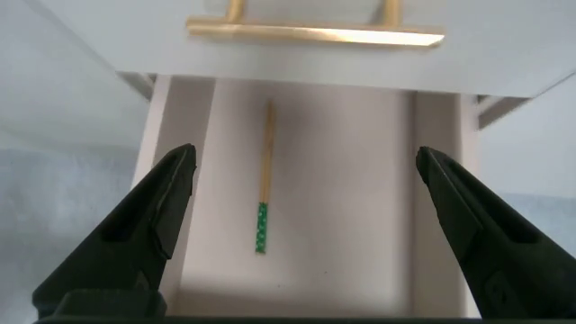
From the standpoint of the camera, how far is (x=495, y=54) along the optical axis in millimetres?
232

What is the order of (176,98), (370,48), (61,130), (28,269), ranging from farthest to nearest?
(28,269) → (61,130) → (176,98) → (370,48)

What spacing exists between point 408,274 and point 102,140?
0.562m

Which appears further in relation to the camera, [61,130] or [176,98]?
[61,130]

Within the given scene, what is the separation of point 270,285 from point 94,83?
0.334m

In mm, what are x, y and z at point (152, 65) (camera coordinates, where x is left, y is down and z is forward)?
(130, -94, 284)

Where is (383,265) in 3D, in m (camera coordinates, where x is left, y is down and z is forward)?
(-0.133, 0.142, 0.400)

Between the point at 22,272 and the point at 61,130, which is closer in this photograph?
the point at 61,130

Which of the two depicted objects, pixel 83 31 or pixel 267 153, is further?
pixel 267 153

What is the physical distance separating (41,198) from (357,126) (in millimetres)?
973

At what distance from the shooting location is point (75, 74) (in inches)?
12.45

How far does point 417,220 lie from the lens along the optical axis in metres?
0.385

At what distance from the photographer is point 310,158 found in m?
0.451

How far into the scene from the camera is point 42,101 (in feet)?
1.287

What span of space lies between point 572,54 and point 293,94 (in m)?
0.336

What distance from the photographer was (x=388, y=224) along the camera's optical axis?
1.358ft

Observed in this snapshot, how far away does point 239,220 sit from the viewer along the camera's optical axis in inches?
16.96

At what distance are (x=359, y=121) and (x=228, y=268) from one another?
29.7 centimetres

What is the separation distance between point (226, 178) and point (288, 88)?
0.592 ft

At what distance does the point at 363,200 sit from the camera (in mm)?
427

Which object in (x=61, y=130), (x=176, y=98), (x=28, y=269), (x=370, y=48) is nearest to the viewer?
(x=370, y=48)

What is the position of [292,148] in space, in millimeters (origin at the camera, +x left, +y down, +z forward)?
(-8, -21, 459)

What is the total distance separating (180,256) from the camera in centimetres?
40.5
